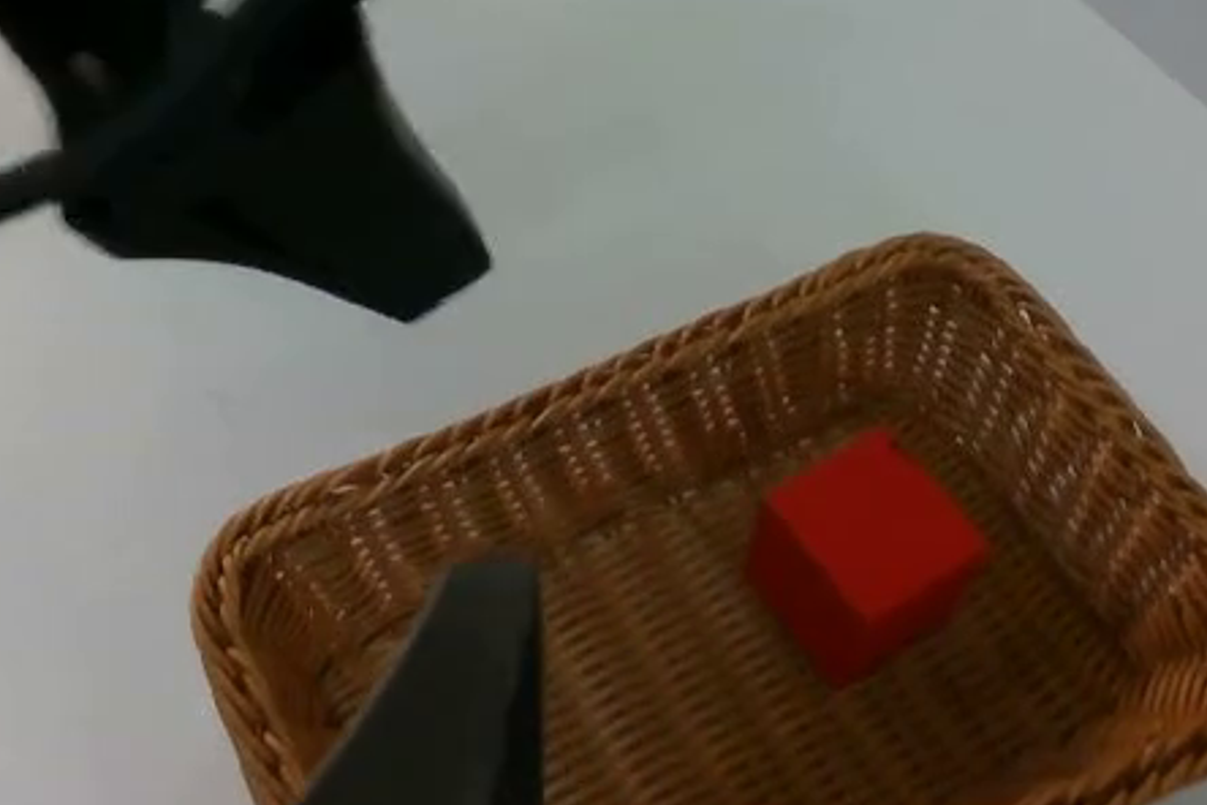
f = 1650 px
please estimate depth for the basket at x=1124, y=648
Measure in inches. It's about 20.7 in away.
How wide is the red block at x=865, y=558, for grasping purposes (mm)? Probably around 66 mm.
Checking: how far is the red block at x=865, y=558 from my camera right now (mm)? The camera is 484 mm from the red block at x=865, y=558.
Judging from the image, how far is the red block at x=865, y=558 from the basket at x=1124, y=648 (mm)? 105 mm
